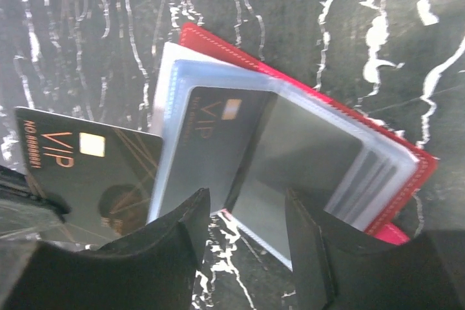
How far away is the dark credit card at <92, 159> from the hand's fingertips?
It measures 6.9 centimetres.

